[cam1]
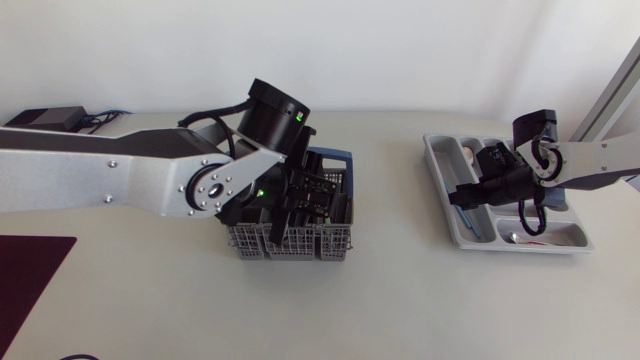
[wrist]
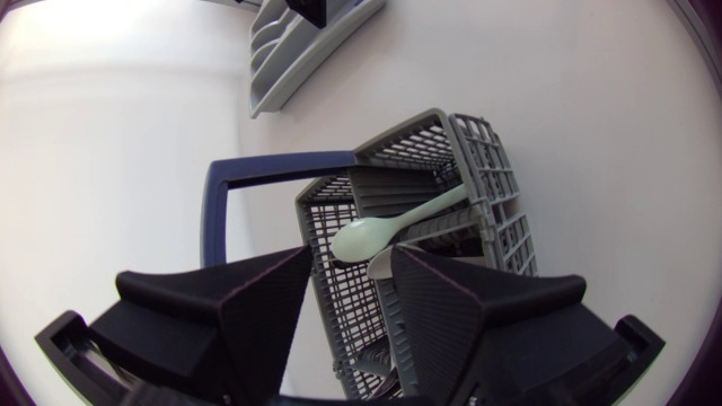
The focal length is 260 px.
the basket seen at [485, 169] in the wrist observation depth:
12 centimetres
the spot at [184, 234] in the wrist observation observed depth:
54 centimetres
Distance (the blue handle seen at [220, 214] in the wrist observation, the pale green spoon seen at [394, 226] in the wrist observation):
10 centimetres
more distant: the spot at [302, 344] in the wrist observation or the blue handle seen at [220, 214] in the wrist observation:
the spot at [302, 344] in the wrist observation
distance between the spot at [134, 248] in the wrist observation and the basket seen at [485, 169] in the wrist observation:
69 centimetres
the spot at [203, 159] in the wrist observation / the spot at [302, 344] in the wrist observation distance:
54 centimetres
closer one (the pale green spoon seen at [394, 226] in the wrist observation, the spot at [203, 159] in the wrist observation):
the pale green spoon seen at [394, 226] in the wrist observation
